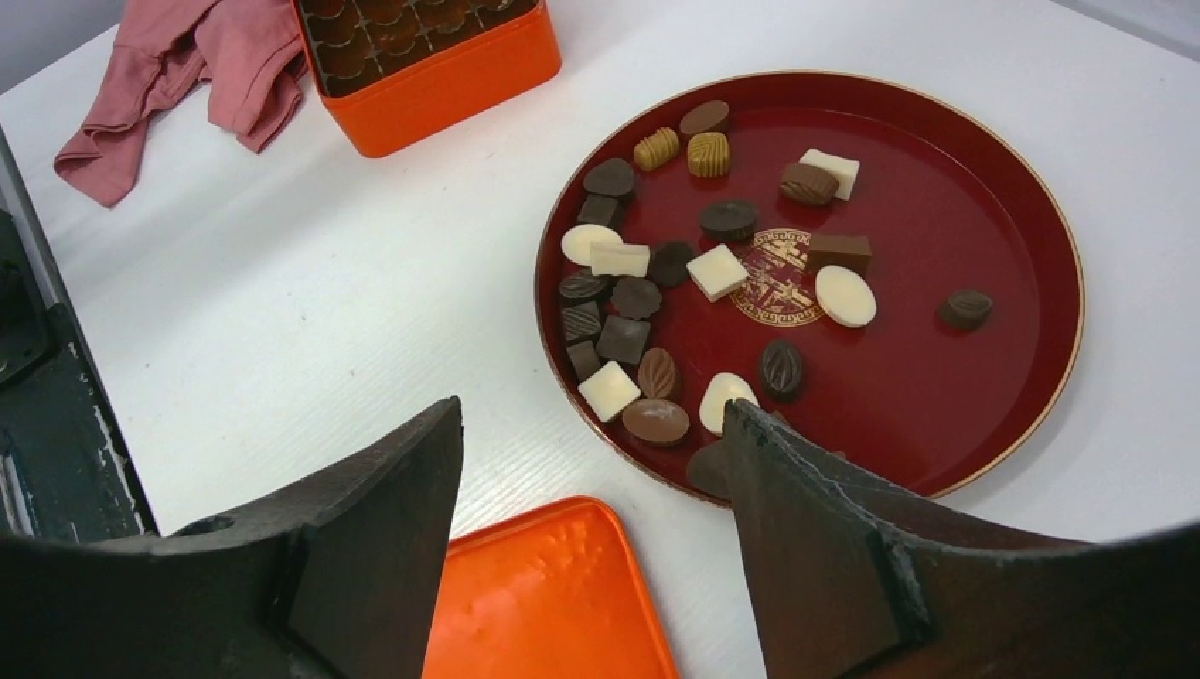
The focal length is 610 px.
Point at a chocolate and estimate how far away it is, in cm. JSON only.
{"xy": [636, 293], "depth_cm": 36.7}
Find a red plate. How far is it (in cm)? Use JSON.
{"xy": [927, 396], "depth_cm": 32.7}
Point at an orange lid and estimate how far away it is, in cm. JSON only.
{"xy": [544, 614], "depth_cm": 31.4}
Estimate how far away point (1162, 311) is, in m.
0.330
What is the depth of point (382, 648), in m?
0.093
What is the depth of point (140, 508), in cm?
38.9
